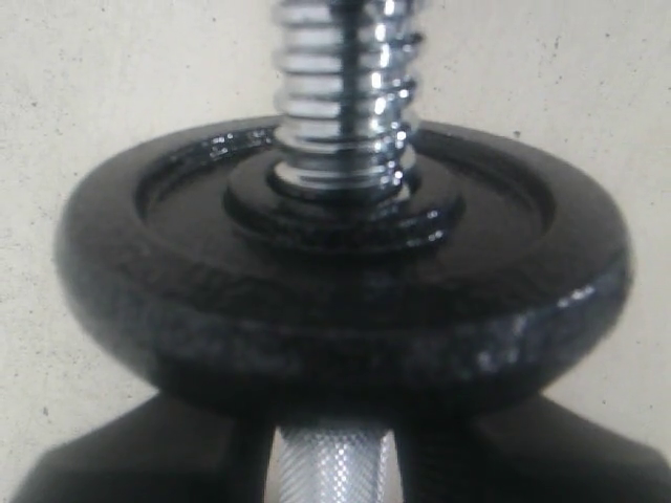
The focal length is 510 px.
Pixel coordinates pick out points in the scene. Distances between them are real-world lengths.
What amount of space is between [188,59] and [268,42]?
1.16 inches

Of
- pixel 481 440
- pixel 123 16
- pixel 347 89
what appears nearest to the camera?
pixel 481 440

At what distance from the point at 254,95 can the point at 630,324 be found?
0.548 feet

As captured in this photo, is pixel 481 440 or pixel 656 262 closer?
pixel 481 440

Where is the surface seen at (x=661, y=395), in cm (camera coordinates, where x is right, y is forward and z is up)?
(12.9, 20.4, -6.6)

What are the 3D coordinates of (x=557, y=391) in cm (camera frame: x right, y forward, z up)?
(8.7, 20.2, -6.3)

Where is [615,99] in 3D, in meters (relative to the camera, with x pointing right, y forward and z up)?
(0.106, 0.195, 0.048)

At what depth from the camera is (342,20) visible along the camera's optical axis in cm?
8.8

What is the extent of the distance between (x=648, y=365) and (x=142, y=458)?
206mm

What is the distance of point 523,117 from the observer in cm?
19.3

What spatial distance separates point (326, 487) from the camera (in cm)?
10.1

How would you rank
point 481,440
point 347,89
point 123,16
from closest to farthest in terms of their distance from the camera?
point 481,440 → point 347,89 → point 123,16

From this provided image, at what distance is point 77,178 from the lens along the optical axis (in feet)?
0.61

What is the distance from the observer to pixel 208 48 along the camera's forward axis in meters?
0.19

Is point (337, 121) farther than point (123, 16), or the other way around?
point (123, 16)

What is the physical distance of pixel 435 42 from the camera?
0.624ft

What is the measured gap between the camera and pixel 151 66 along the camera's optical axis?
0.18 metres

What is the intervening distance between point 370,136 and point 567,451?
0.191ft

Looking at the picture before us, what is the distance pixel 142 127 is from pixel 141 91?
13 mm

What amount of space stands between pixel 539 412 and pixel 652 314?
6.25 inches

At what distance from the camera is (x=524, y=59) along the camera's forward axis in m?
0.19

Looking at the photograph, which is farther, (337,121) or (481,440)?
(337,121)

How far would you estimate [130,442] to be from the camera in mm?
64
